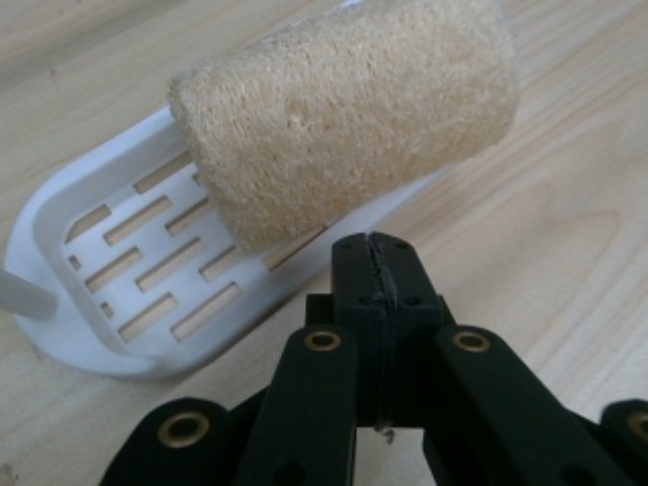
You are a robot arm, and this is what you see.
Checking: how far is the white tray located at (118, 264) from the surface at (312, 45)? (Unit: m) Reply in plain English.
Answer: ~0.082 m
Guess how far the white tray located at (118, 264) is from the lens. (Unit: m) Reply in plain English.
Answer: Approximately 0.128 m.
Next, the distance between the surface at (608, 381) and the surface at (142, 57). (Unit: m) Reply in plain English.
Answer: ~0.183 m
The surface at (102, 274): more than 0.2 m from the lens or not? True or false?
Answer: false
